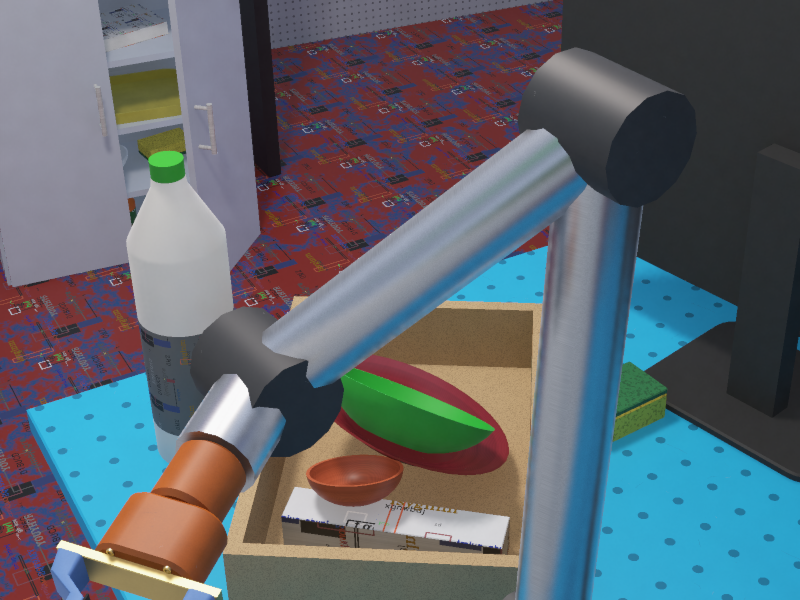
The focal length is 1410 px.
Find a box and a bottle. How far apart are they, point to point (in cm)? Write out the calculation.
Box: pixel (391, 526), depth ≈ 121.6 cm
Bottle: pixel (175, 290), depth ≈ 123.5 cm
Gap in the image plane ≈ 27.8 cm
Depth gap = 123.5 − 121.6 = 1.9 cm
Straight-line distance = √(gap in the image plane² + depth gap²) = √(27.8² + 1.9²) = 27.9 cm
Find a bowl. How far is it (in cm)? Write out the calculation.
Position in the image: (355, 475)
Edges: (308, 481), (399, 481)
Size in the image = 399 − 308 = 91 px
Actual size ≈ 7.8 cm
Distance = focal length × actual size / size in the image = 1410 × 7.8 / 91 = 120.9 cm
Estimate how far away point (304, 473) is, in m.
1.335
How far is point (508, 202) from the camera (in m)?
0.768
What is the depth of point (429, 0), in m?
3.979
